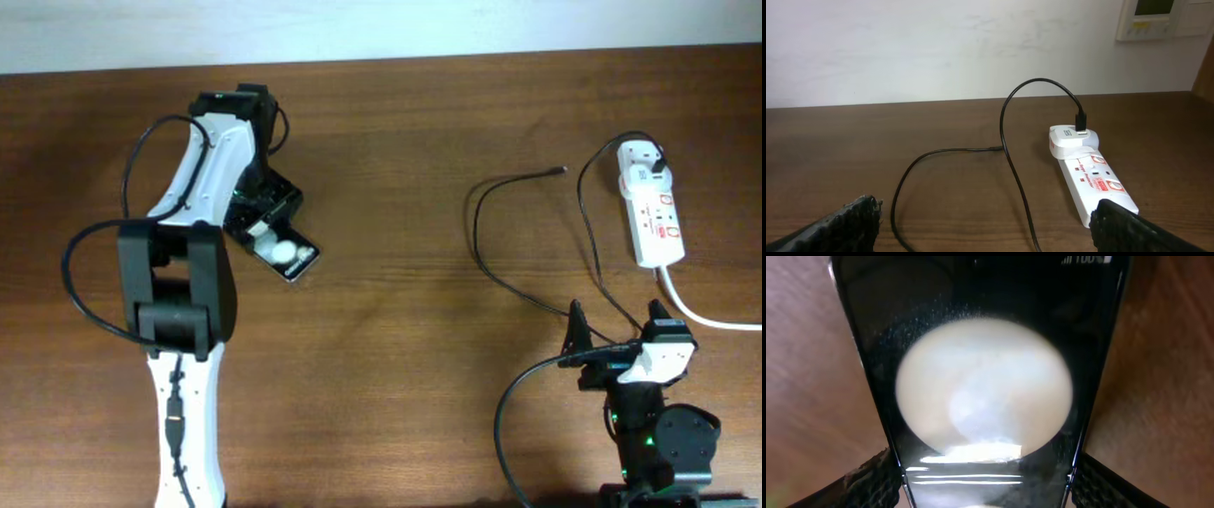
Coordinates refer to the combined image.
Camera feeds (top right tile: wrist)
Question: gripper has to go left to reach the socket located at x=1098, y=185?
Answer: no

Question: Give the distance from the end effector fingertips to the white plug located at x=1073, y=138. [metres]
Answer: 0.276

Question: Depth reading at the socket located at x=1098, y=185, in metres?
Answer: 0.297

